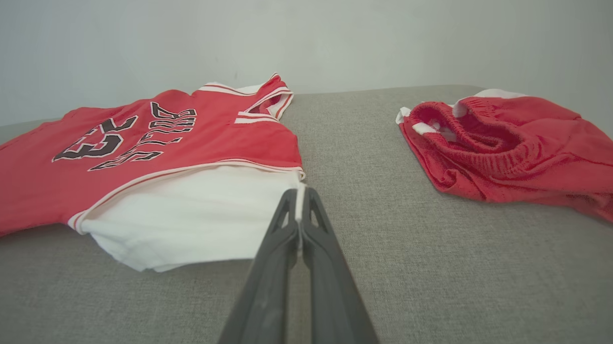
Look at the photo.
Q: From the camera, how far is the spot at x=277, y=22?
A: 51.0 cm
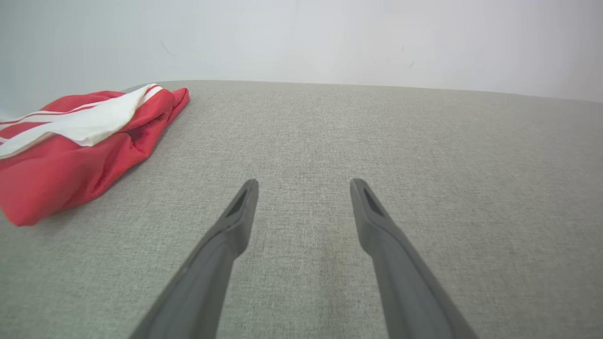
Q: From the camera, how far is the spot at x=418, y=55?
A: 53.2 cm
